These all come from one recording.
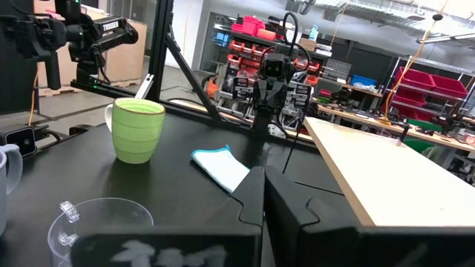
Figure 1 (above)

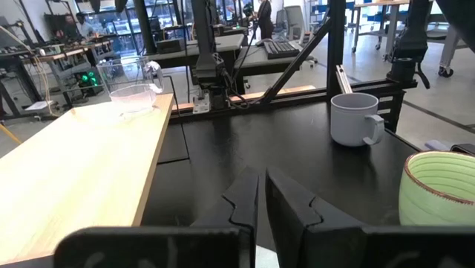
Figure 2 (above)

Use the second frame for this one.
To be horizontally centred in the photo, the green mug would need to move left.
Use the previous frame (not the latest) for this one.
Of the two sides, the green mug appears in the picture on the left.
